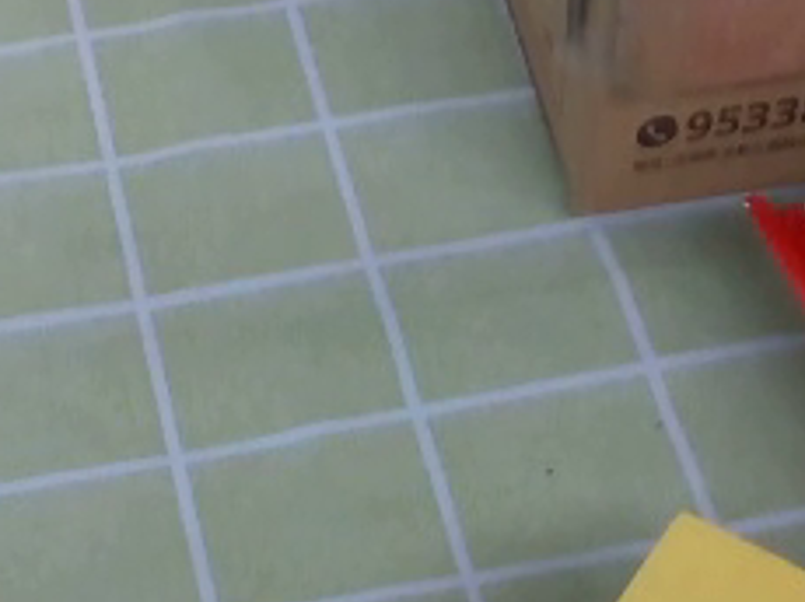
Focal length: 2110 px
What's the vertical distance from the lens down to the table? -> Approx. 33.4 cm.
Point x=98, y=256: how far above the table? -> Approx. 0.0 cm.
